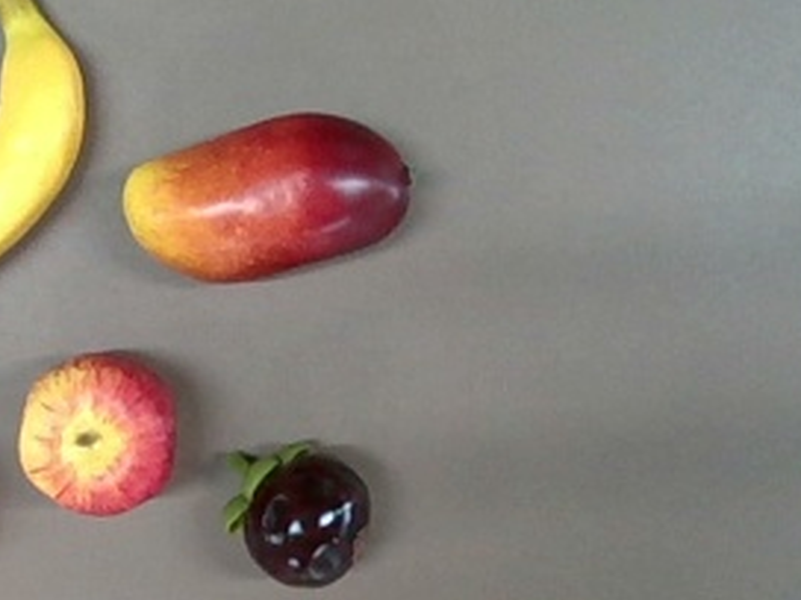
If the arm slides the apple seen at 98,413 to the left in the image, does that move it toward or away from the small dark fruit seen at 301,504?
Away from

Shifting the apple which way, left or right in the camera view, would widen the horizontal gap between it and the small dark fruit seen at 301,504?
Left

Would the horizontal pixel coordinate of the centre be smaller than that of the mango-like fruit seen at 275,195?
No

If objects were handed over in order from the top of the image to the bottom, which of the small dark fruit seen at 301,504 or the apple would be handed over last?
The small dark fruit

